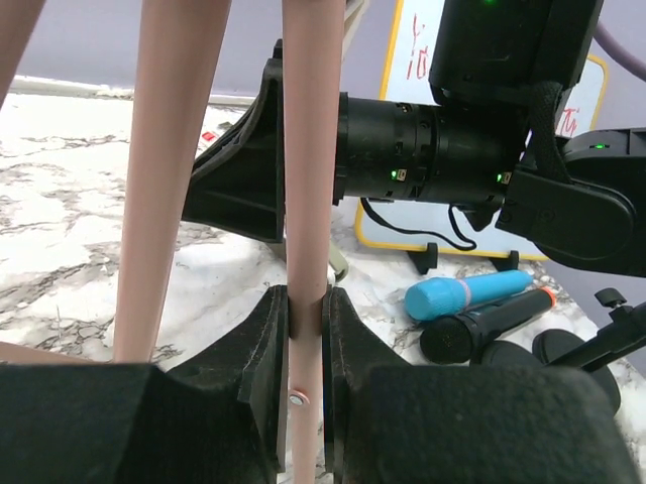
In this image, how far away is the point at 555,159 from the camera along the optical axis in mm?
176

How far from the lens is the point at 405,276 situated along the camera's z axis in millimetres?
467

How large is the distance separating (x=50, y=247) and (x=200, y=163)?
168 mm

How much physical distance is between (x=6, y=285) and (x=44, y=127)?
0.624 ft

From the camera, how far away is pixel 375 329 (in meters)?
0.399

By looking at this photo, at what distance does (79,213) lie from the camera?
1.132 ft

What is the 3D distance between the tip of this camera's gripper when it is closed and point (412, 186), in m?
0.101

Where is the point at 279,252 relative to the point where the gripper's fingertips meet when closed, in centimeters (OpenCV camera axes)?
(-4.1, -1.3, 25.5)

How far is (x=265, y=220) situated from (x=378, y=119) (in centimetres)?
8.7

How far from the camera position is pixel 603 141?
19.0 cm

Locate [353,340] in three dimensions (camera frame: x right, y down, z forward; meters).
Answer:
(0.006, 0.022, 0.091)

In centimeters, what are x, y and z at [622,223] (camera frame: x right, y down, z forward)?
(12.6, -1.0, 16.7)

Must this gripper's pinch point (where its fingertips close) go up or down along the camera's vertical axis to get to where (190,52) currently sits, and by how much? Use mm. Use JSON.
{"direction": "up", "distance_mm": 65}

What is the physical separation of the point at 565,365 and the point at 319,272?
13.91 inches

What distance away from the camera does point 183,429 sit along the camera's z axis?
0.043 m

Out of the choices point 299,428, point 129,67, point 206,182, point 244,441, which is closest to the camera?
point 244,441

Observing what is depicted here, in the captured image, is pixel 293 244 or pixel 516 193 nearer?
pixel 293 244

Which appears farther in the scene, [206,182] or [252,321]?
[206,182]

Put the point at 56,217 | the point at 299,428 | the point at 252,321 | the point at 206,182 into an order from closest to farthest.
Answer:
the point at 252,321 → the point at 299,428 → the point at 206,182 → the point at 56,217

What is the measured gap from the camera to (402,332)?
1.345 ft

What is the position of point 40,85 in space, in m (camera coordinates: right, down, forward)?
(-0.314, -0.178, 0.430)

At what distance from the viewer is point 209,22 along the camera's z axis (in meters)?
0.092

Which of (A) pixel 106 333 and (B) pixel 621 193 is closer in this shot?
(B) pixel 621 193

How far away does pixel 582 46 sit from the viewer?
0.167 m

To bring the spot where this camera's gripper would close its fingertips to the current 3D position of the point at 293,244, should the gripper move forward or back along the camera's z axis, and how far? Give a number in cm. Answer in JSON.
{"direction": "back", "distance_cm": 3.2}

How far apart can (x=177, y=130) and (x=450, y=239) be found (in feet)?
1.415

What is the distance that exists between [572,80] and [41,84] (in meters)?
0.508
